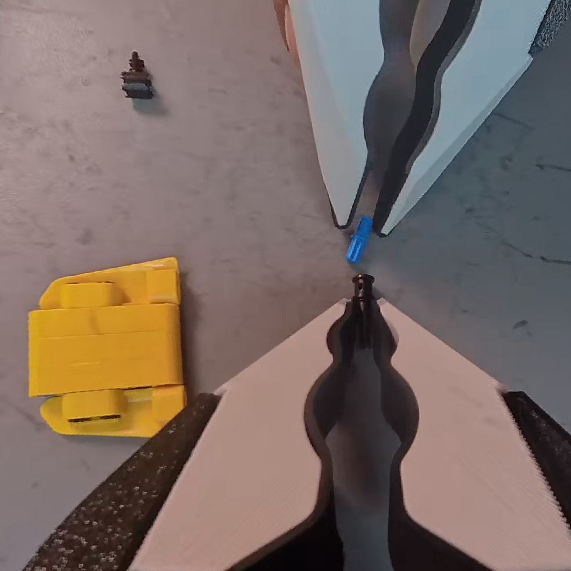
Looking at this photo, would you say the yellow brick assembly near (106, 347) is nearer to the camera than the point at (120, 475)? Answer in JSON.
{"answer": false}
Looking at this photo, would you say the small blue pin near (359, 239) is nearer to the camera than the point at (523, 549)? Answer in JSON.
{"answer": false}
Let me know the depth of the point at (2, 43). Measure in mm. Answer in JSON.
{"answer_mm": 180}
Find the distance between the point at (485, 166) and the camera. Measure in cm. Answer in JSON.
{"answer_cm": 17.2}
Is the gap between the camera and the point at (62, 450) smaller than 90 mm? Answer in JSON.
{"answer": false}
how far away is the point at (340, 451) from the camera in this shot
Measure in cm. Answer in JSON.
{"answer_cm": 14.1}
